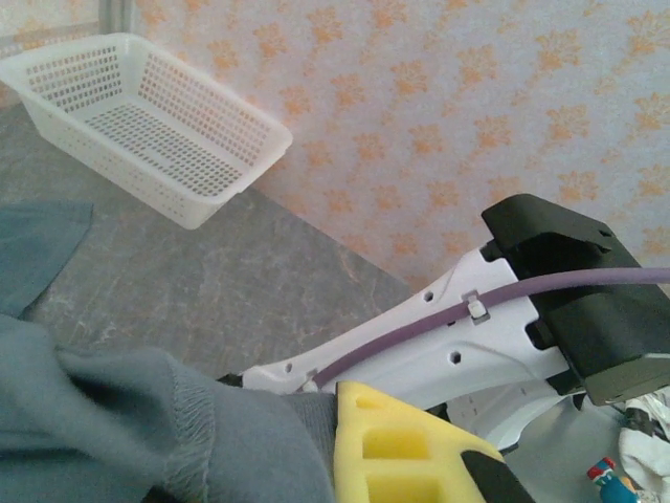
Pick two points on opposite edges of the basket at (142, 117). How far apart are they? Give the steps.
Actual span: about 35.3 cm
Edge pixels: (35, 49), (247, 185)
Span in pixels = sqrt((247 - 35)^2 + (185 - 49)^2) = 252 px
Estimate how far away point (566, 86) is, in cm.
51.4
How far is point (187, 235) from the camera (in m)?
0.604
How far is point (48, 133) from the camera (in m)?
0.587
